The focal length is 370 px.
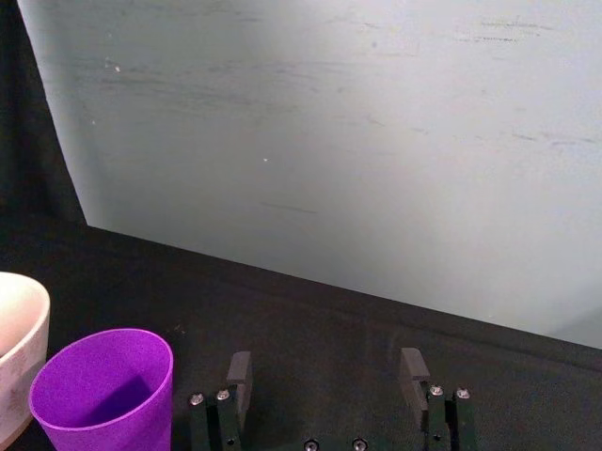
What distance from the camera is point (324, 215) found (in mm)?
715

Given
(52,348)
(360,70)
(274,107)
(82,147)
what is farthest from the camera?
(82,147)

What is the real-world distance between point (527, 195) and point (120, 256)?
1.969 ft

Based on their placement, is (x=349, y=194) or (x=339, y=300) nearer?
(x=339, y=300)

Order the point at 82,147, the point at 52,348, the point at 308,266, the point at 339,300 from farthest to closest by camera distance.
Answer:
the point at 82,147 > the point at 308,266 > the point at 339,300 > the point at 52,348

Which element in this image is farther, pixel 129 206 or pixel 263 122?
pixel 129 206

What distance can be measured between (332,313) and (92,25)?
739mm

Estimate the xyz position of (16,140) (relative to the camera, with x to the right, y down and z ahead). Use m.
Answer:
(-0.573, -0.174, 0.741)

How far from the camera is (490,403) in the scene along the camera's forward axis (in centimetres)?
29.5

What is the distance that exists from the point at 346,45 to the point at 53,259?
51.2 centimetres

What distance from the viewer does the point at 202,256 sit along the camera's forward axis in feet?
1.449

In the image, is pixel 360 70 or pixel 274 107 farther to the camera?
pixel 274 107

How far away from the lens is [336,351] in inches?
13.09

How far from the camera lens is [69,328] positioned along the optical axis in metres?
0.337

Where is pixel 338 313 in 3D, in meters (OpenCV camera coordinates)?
(0.038, 0.088, 0.373)

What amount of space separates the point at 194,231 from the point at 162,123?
0.241m

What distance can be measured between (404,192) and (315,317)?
360mm

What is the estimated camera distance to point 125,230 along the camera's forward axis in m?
0.908

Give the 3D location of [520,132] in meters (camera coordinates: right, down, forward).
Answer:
(0.333, -0.143, 0.555)

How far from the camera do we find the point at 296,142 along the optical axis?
674 millimetres

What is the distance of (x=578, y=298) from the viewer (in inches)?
24.67

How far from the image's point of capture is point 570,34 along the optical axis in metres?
0.491

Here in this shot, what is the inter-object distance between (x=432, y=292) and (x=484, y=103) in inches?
13.79
